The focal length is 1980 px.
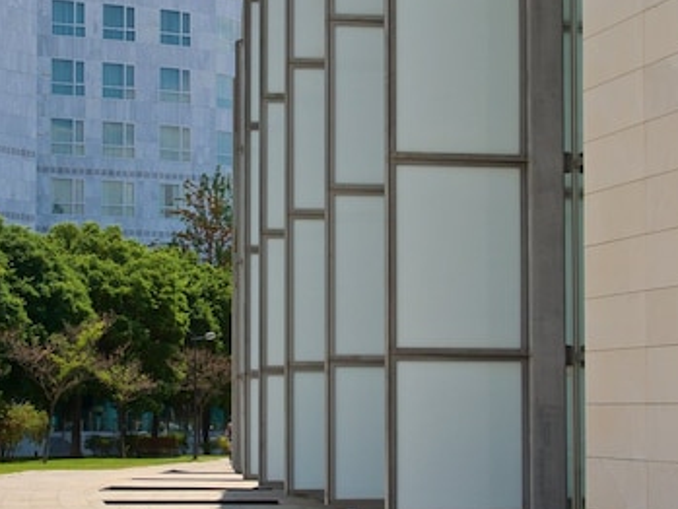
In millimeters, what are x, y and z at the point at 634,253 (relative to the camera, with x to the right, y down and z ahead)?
(2928, -14, 19789)

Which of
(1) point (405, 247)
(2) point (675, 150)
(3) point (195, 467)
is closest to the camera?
(2) point (675, 150)

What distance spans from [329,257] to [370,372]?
1687mm

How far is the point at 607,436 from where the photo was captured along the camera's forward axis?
20.6 m

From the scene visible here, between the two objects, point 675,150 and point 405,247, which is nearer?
point 675,150

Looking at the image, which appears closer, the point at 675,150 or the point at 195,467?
the point at 675,150

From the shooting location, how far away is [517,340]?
75.1ft

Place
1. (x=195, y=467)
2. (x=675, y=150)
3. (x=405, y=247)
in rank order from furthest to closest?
(x=195, y=467)
(x=405, y=247)
(x=675, y=150)

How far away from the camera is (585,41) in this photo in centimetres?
2096

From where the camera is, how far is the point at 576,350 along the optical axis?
74.3 ft

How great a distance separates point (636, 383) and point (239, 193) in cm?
3084

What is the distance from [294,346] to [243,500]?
11.6 feet

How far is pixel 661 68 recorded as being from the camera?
1897 cm

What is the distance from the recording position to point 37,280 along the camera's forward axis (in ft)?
249

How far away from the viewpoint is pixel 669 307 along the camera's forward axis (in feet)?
62.1

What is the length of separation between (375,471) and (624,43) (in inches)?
370

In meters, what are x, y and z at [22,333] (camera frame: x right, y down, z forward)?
(-11.54, 2.86, 72.27)

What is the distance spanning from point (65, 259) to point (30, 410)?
844cm

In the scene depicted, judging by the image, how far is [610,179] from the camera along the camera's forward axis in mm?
20272

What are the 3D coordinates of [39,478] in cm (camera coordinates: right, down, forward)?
(-709, 531, 4720)

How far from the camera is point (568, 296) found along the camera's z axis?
2271 cm

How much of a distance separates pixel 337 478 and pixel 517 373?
16.9ft
